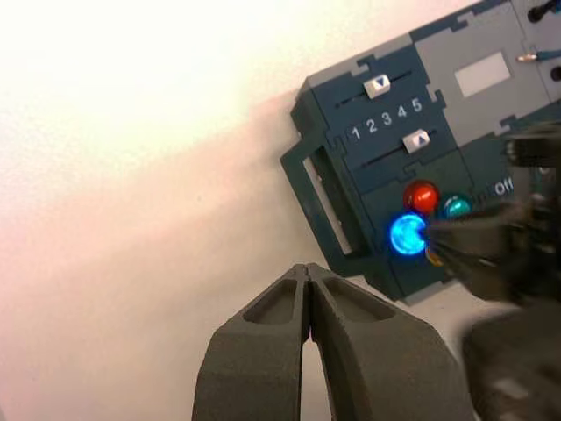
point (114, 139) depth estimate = 38.7 cm
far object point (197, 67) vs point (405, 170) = point (197, 67)
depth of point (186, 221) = 39.7 cm
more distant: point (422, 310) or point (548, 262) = point (422, 310)
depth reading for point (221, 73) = 39.6 cm
